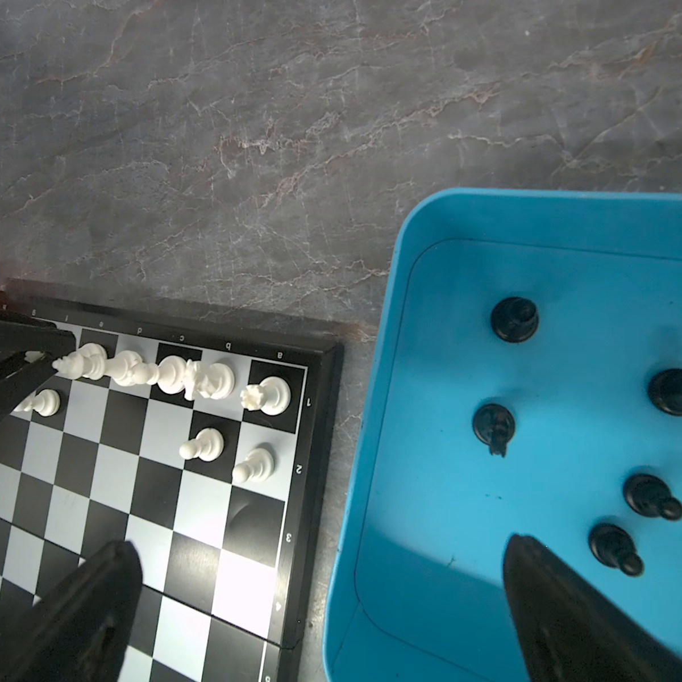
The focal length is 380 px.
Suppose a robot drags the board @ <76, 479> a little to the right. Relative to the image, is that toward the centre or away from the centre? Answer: toward the centre
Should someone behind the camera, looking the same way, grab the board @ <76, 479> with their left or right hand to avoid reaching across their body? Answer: left
